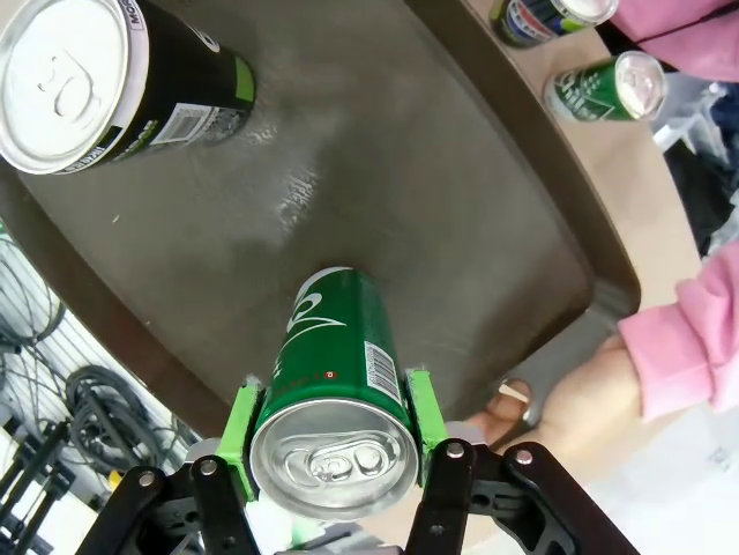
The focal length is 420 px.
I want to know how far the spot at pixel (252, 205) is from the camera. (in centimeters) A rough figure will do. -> 23 centimeters.
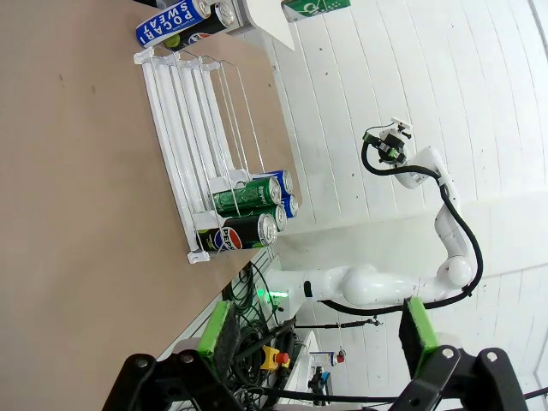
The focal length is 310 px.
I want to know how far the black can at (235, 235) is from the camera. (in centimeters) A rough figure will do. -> 50 centimeters.
